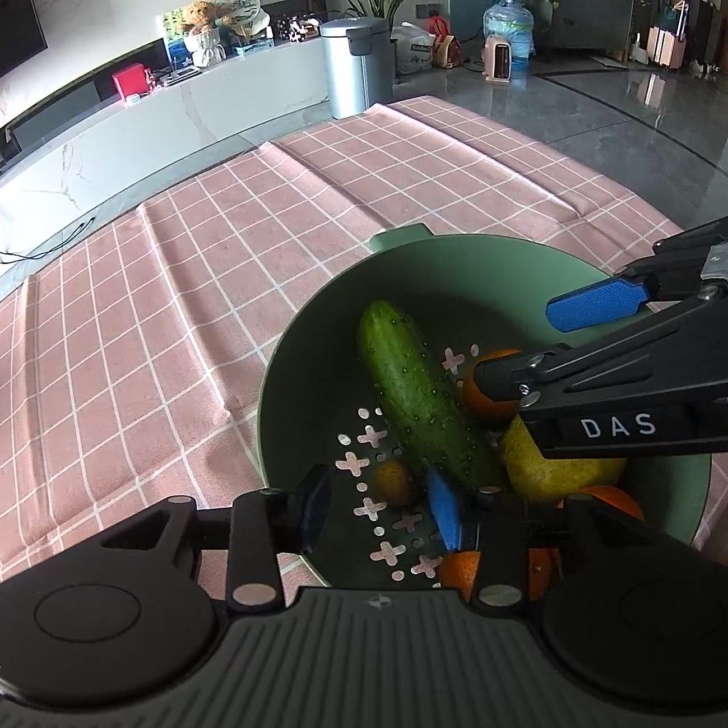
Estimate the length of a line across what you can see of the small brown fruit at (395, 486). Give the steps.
True size ≈ 2.5 cm
Edges: (382, 463), (406, 506)
Size in the image = √((406 − 382)² + (506 − 463)²) = 49 px
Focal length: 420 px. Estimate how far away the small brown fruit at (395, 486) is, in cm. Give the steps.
Distance from the camera = focal length × true size / size in the image = 420 × 2.5 / 49 = 21.4 cm
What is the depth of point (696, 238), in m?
0.128
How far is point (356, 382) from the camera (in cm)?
22.9
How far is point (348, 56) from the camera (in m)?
1.131
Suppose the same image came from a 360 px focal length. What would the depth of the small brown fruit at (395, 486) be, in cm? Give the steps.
Distance from the camera = focal length × true size / size in the image = 360 × 2.5 / 49 = 18.4 cm
